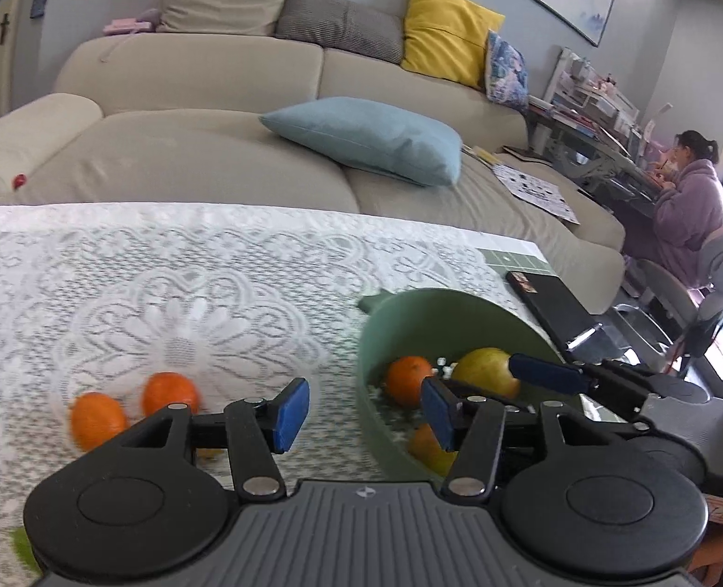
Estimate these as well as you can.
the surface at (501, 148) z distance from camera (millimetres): 1359
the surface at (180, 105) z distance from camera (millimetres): 908
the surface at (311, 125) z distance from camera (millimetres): 684
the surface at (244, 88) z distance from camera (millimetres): 960
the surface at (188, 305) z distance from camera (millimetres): 318
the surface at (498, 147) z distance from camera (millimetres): 1360
